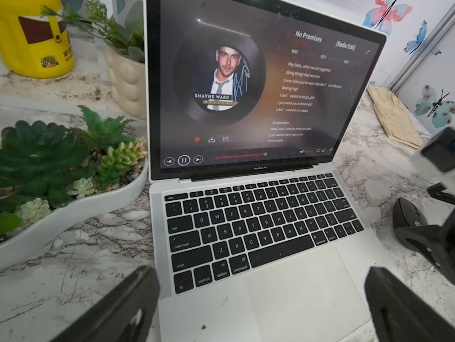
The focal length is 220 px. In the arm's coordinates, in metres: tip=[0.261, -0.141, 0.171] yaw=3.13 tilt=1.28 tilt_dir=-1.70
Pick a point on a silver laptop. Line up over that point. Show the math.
Silver laptop: at (259, 69)
Going straight down, the gripper lands at: (199, 336)
Offset right in the picture ≈ 0.005 m
Offset up in the picture ≈ 0.214 m
Picture right, in the arm's axes = (cos(yaw), sin(yaw)) = (cos(3.13), sin(3.13)) = (-1.000, 0.012)
Picture up, in the arm's axes = (-sin(yaw), cos(yaw)) = (-0.012, -1.000)
Move = offset right * picture right + offset up * picture up = 0.005 * (-1.000, 0.012) + 0.214 * (-0.012, -1.000) = (-0.008, -0.214) m
Goal = tip + move = (0.261, -0.141) + (-0.008, -0.214) = (0.253, -0.355) m
Length of the move = sqrt((-0.008)^2 + (-0.214)^2) = 0.214 m
Lined up to begin with (within 0.02 m)? 0.214 >= 0.02, so no
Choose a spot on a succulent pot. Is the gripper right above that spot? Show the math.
Succulent pot: at (127, 71)
Going straight down, the gripper lands at: (199, 336)
Offset right in the picture ≈ -0.141 m
Offset up in the picture ≈ 0.215 m
Picture right, in the arm's axes = (cos(yaw), sin(yaw)) = (cos(3.13), sin(3.13)) = (-1.000, 0.012)
Picture up, in the arm's axes = (-sin(yaw), cos(yaw)) = (-0.012, -1.000)
Move = offset right * picture right + offset up * picture up = -0.141 * (-1.000, 0.012) + 0.215 * (-0.012, -1.000) = (0.138, -0.217) m
Goal = tip + move = (0.261, -0.141) + (0.138, -0.217) = (0.399, -0.358) m
Length of the move = sqrt(0.138^2 + (-0.217)^2) = 0.257 m
Lined up (within 0.02 m)? 0.257 >= 0.02, so no
